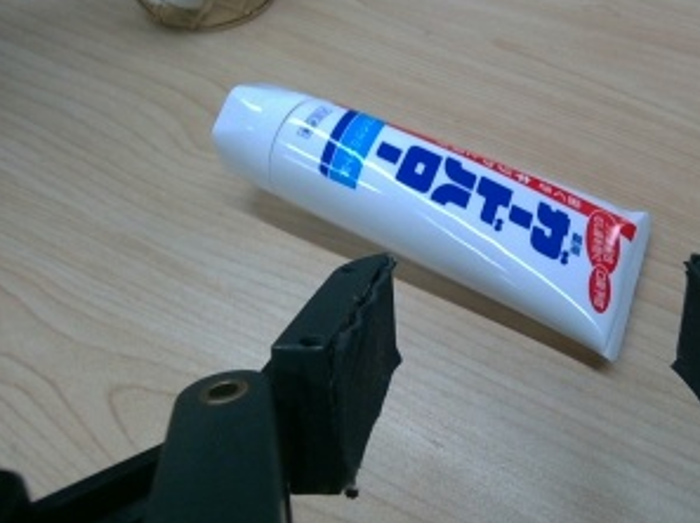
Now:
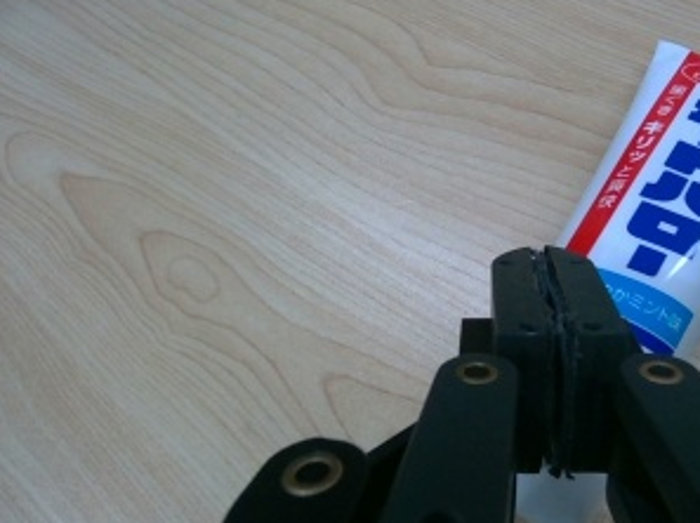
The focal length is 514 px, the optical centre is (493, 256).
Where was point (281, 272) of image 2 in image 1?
[74, 297]
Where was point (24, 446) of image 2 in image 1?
out of view
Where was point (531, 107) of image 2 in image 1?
hidden
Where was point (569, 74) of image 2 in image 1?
hidden
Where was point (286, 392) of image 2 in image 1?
[64, 408]
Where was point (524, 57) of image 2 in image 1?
hidden
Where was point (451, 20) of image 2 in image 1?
[268, 82]
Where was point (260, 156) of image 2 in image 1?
[63, 195]
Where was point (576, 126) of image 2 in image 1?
hidden
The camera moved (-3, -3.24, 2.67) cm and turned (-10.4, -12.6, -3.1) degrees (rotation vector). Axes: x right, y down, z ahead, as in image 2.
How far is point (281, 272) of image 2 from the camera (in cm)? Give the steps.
In image 1: (74, 297)
Lens distortion: small
With the camera's turn undone = (74, 297) rotated by (10.4, 12.6, 3.1) degrees = (235, 187)
Shift in y = 187 − 272 = -85 px
Pixels from centre = 187 − 256 = -69 px
Depth = (focal length × move down − pixels from centre × move ahead) ÷ shift = (514 × (-3.24) − (-69) × 2.67) ÷ (-85) = (-1665.36 − (-184.23)) ÷ (-85) = -1481.13 ÷ (-85) = 17.4 cm
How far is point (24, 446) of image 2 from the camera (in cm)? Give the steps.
In image 1: out of view, so can't triangulate
Depth ≈ 16.0 cm
